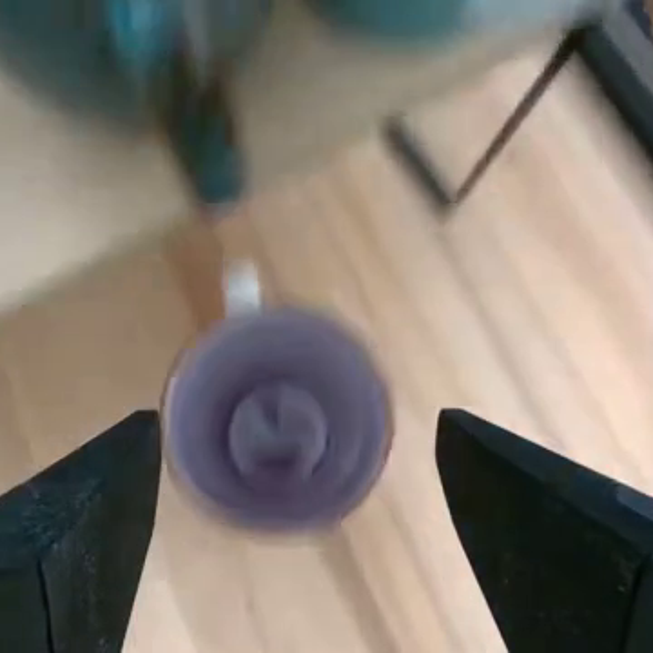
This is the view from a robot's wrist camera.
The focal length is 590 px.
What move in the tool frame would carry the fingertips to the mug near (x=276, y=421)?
right: 0.1 cm, down: 6.0 cm, forward: 10.9 cm

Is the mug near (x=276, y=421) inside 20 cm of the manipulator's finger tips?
yes

